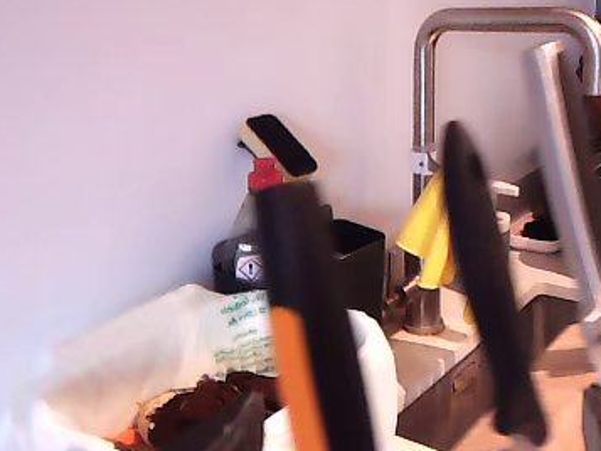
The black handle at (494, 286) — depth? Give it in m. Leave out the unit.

0.257

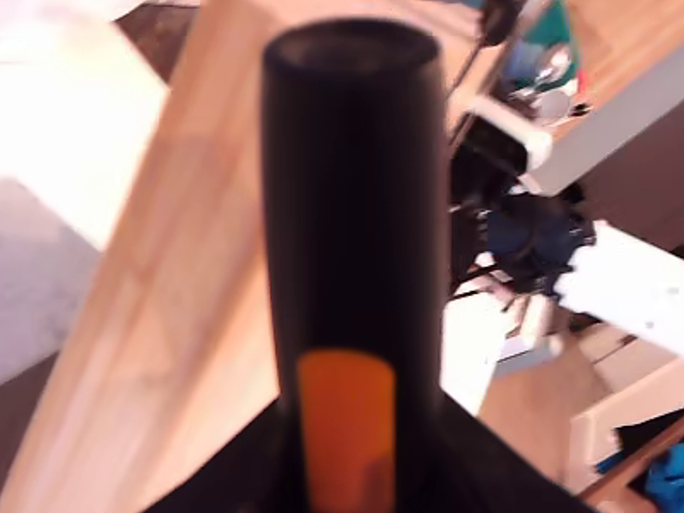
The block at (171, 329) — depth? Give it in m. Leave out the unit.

0.171

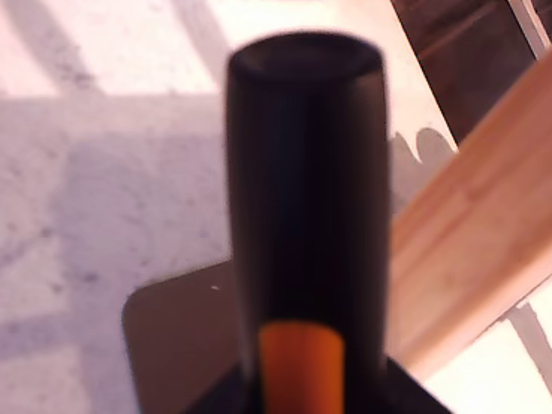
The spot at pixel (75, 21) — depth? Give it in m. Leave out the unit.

0.326

